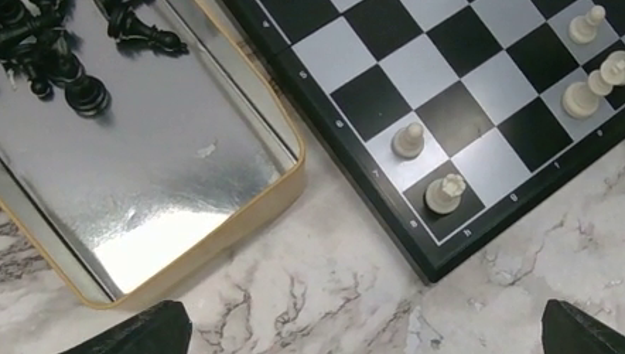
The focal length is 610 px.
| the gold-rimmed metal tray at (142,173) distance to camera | 32 cm |
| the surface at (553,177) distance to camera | 31 cm |
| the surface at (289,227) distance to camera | 32 cm |
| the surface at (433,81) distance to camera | 32 cm |
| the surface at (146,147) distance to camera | 33 cm |
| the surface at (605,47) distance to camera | 33 cm |
